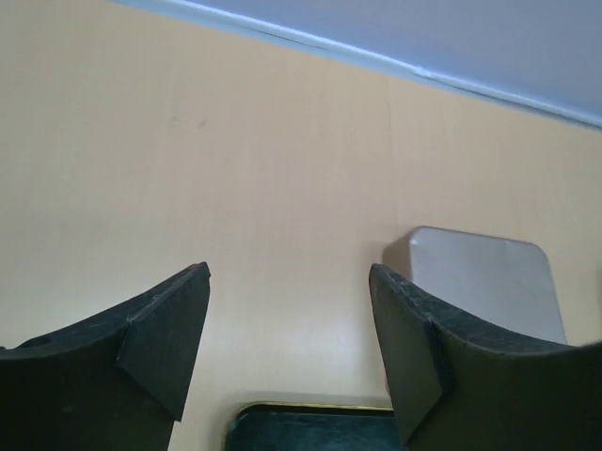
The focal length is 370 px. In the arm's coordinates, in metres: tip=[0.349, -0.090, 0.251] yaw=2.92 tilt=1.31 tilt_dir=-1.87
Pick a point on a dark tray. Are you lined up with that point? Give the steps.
Dark tray: pixel (266, 427)
Spot straight below the gripper: (232, 341)
Offset right in the image ~ 0.037 m
Offset up in the image ~ -0.076 m
Image right, in the arm's axes = (cos(yaw), sin(yaw)) = (cos(2.92), sin(2.92)) = (-0.976, 0.220)
Image up, in the arm's axes = (-sin(yaw), cos(yaw)) = (-0.220, -0.976)
Move = offset right * image right + offset up * image up = 0.037 * (-0.976, 0.220) + (-0.076) * (-0.220, -0.976) = (-0.019, 0.082) m
New position = tip + move = (0.349, -0.090) + (-0.019, 0.082) = (0.330, -0.008) m
Distance to move = sqrt((-0.019)**2 + 0.082**2) = 0.084 m
Lined up (within 0.02 m)? 0.084 >= 0.02, so no
